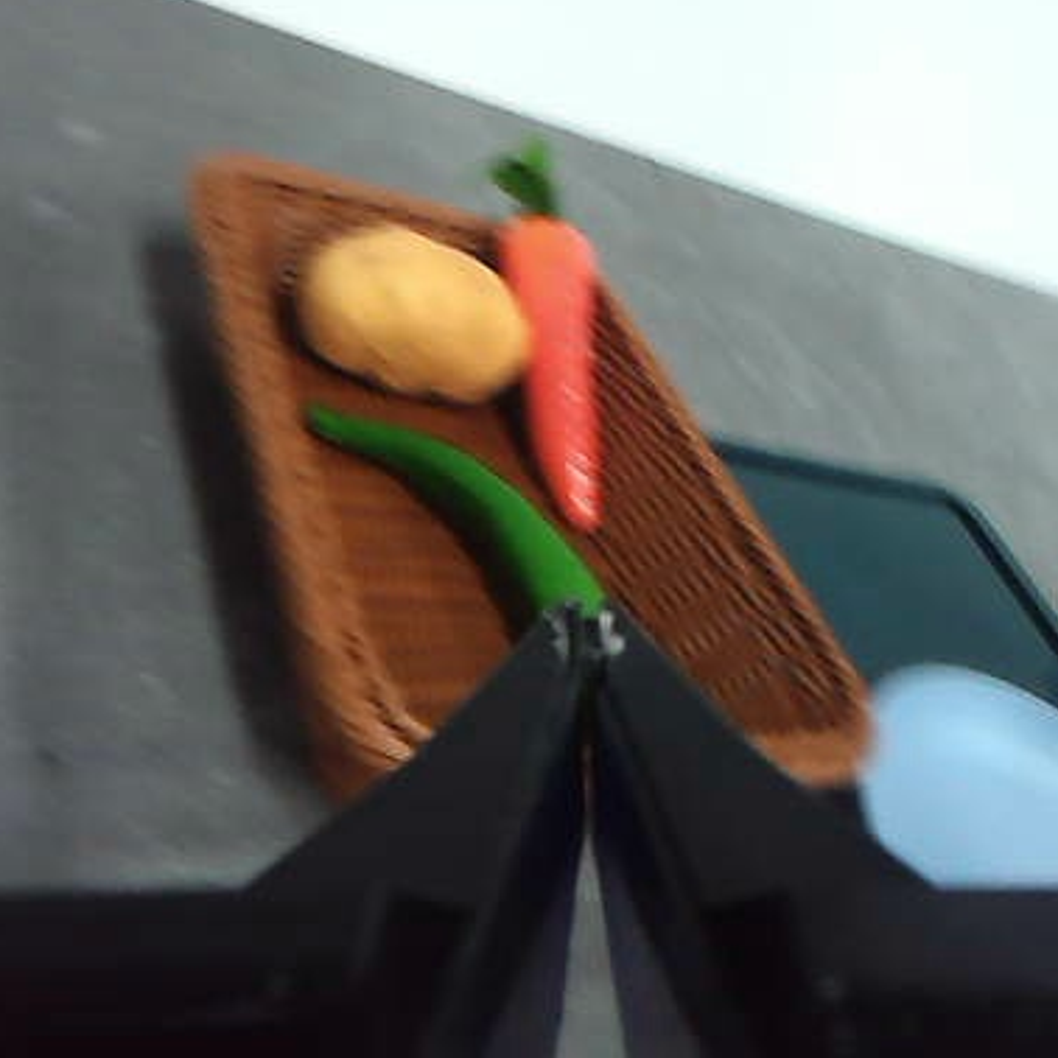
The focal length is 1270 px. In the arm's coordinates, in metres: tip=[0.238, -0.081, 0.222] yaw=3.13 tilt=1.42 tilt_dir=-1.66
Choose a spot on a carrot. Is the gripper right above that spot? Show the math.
Carrot: at (558, 356)
Spot straight below the gripper: below the picture
Error right in the picture ~ 0.064 m
Error up in the picture ~ 0.350 m
Picture right, in the arm's axes = (cos(yaw), sin(yaw)) = (cos(3.13), sin(3.13)) = (-1.000, 0.012)
Picture up, in the arm's axes = (-sin(yaw), cos(yaw)) = (-0.012, -1.000)
Move = error right * picture right + error up * picture up = 0.064 * (-1.000, 0.012) + 0.350 * (-0.012, -1.000) = (-0.068, -0.349) m
Goal = tip + move = (0.238, -0.081) + (-0.068, -0.349) = (0.170, -0.430) m
Length of the move = sqrt((-0.068)**2 + (-0.349)**2) = 0.356 m
Lined up (within 0.02 m)? 0.356 >= 0.02, so no
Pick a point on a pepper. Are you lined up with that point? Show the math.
Pepper: at (468, 508)
Spot straight below the gripper: below the picture
Error right in the picture ~ 0.044 m
Error up in the picture ~ 0.265 m
Picture right, in the arm's axes = (cos(yaw), sin(yaw)) = (cos(3.13), sin(3.13)) = (-1.000, 0.012)
Picture up, in the arm's axes = (-sin(yaw), cos(yaw)) = (-0.012, -1.000)
Move = error right * picture right + error up * picture up = 0.044 * (-1.000, 0.012) + 0.265 * (-0.012, -1.000) = (-0.047, -0.264) m
Goal = tip + move = (0.238, -0.081) + (-0.047, -0.264) = (0.191, -0.345) m
Length of the move = sqrt((-0.047)**2 + (-0.264)**2) = 0.268 m
Lined up (within 0.02 m)? 0.268 >= 0.02, so no
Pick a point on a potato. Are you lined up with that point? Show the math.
Potato: at (415, 312)
Spot straight below the gripper: below the picture
Error right in the picture ~ 0.001 m
Error up in the picture ~ 0.326 m
Picture right, in the arm's axes = (cos(yaw), sin(yaw)) = (cos(3.13), sin(3.13)) = (-1.000, 0.012)
Picture up, in the arm's axes = (-sin(yaw), cos(yaw)) = (-0.012, -1.000)
Move = error right * picture right + error up * picture up = 0.001 * (-1.000, 0.012) + 0.326 * (-0.012, -1.000) = (-0.005, -0.326) m
Goal = tip + move = (0.238, -0.081) + (-0.005, -0.326) = (0.233, -0.407) m
Length of the move = sqrt((-0.005)**2 + (-0.326)**2) = 0.326 m
Lined up (within 0.02 m)? 0.326 >= 0.02, so no
